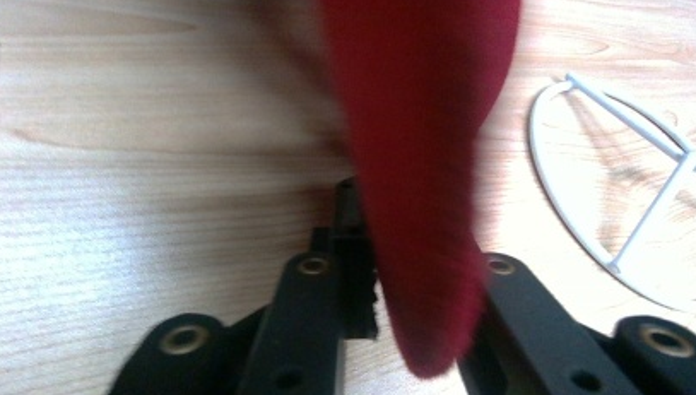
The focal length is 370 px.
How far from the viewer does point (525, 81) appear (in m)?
0.209

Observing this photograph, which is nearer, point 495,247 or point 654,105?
point 495,247

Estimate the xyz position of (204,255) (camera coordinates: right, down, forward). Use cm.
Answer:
(-4.4, 1.8, 11.4)

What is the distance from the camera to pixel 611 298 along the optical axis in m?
0.155

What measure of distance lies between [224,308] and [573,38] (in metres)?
0.276

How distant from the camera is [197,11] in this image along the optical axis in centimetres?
15.8

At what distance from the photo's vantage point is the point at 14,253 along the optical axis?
0.325 ft

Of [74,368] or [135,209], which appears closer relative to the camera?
[74,368]

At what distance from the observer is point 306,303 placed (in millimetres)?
64

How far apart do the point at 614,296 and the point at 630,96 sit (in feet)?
0.474

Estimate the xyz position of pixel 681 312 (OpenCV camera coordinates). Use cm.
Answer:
(14.9, 5.1, 16.3)

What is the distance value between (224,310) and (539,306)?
0.084 metres

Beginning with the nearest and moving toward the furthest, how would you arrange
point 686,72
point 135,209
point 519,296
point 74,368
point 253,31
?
1. point 519,296
2. point 74,368
3. point 135,209
4. point 253,31
5. point 686,72

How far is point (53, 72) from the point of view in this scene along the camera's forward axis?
125 millimetres

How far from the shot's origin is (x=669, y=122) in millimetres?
237

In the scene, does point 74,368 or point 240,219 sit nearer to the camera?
point 74,368

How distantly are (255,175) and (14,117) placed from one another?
0.245 feet

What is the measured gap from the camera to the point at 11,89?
11.9cm

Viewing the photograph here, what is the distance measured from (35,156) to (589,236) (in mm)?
210

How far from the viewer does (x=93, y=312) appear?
0.323 ft

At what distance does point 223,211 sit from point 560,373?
102 millimetres

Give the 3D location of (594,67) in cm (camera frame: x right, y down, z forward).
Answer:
(16.2, -8.5, 24.1)

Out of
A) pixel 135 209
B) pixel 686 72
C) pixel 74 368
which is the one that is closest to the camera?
pixel 74 368
